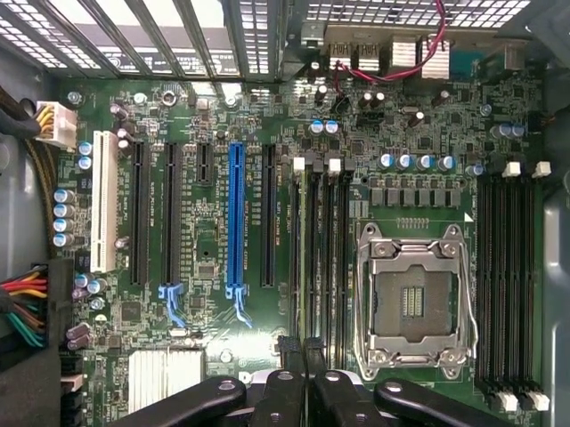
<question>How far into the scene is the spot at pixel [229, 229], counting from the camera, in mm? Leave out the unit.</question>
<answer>222</answer>
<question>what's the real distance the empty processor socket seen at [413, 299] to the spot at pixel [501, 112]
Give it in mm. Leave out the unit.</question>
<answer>142</answer>
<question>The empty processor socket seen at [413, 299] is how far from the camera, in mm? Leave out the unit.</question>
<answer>231</answer>
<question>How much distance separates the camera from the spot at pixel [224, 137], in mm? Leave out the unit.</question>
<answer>230</answer>
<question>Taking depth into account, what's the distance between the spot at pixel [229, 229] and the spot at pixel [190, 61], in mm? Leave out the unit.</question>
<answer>103</answer>
